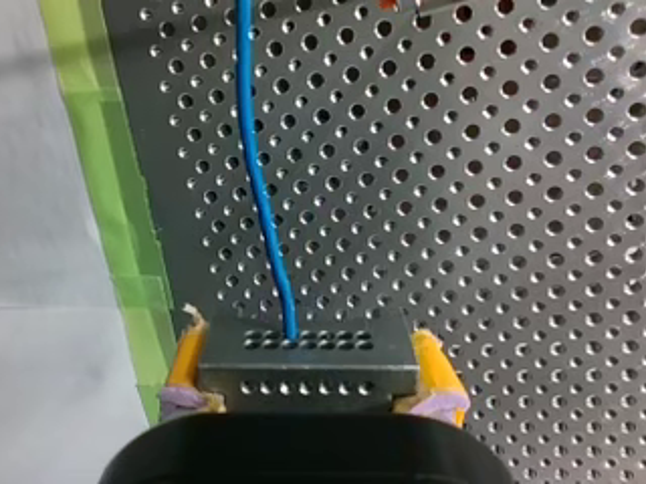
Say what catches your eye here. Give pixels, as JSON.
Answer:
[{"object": "cable", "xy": [261, 182]}]

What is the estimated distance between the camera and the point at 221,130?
36.4 centimetres

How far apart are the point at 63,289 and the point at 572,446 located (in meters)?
0.370

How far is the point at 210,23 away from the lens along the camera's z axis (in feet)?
1.111

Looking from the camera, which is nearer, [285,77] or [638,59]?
[638,59]

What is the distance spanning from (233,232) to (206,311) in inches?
2.60

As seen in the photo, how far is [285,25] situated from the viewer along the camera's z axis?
331 millimetres

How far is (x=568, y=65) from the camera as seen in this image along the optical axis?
0.312m

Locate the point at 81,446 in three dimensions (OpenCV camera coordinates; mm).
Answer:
(-204, 173, 505)

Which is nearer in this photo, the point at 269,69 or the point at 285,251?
the point at 269,69

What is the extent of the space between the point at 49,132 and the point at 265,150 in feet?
0.481

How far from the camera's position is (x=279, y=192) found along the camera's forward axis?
371 millimetres

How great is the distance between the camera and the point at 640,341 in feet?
1.191

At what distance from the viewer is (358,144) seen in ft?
1.150

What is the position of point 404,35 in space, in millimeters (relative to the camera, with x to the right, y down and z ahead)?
(42, -107, 321)

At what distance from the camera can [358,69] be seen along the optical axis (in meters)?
0.333

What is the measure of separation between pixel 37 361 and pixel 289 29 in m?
0.335

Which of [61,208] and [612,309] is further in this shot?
[61,208]
